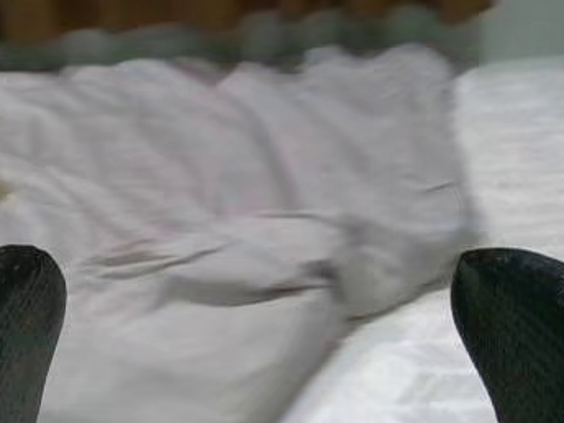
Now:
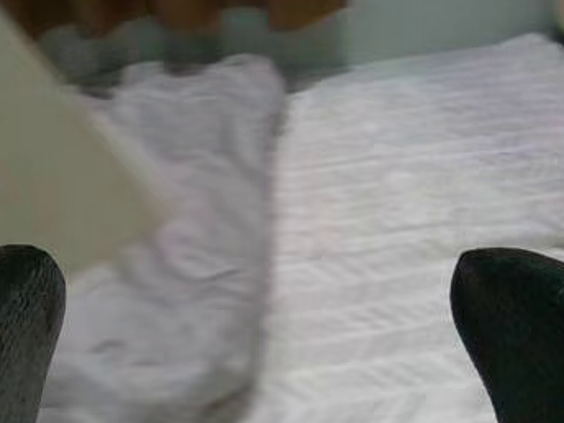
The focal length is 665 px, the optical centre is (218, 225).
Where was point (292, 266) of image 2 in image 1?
[486, 192]
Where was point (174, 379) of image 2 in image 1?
[434, 236]
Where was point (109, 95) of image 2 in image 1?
[299, 71]
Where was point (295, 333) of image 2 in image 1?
[501, 230]
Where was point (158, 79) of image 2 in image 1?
[341, 59]
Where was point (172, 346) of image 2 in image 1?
[421, 222]
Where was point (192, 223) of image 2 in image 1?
[402, 158]
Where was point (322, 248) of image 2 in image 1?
[508, 181]
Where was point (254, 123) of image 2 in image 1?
[433, 95]
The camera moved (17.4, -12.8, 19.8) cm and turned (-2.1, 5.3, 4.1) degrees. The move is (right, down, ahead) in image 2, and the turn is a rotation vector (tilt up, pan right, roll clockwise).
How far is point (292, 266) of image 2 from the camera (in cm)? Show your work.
Match in image 1: (486, 192)
Lens distortion: small
Without the rotation = (486, 192) rotated by (2.1, -5.3, -4.1) degrees = (414, 153)
Shift in x = 414 - 292 = 122 px
Pixels from centre = 414 - 218 = 196 px
Depth = (focal length * move right - pixels from centre * move ahead) / shift = (665 * 17.4 - 196 * 19.8) / 122 = (11571 - 3880.8) / 122 = 7690.2 / 122 = 63.0 cm
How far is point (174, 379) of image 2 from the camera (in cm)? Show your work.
Match in image 1: (434, 236)
Lens distortion: small
Without the rotation = (434, 236) rotated by (2.1, -5.3, -4.1) degrees = (367, 199)
Shift in x = 367 - 174 = 193 px
Pixels from centre = 367 - 218 = 149 px
Depth = (focal length * move right - pixels from centre * move ahead) / shift = (665 * 17.4 - 149 * 19.8) / 193 = (11571 - 2950.2) / 193 = 8620.8 / 193 = 44.7 cm
